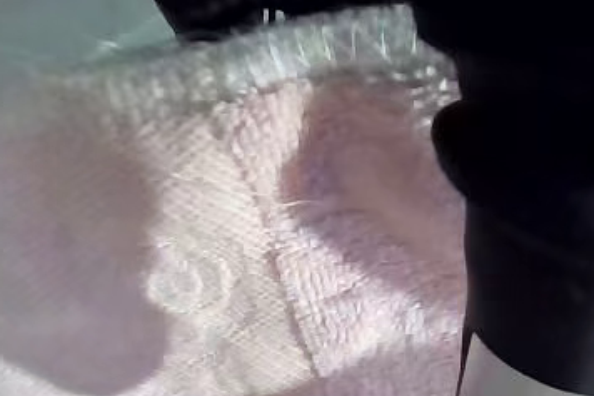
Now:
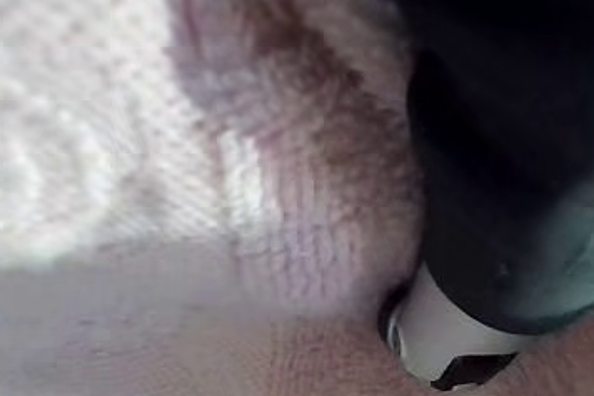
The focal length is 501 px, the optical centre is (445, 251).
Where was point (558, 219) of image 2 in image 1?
moved
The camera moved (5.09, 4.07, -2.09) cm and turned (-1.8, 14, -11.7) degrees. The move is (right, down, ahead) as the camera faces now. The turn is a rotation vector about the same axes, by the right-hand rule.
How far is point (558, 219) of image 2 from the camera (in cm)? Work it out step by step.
Match in image 1: it moved, so can't triangulate
Depth by eye ≈ 6.5 cm
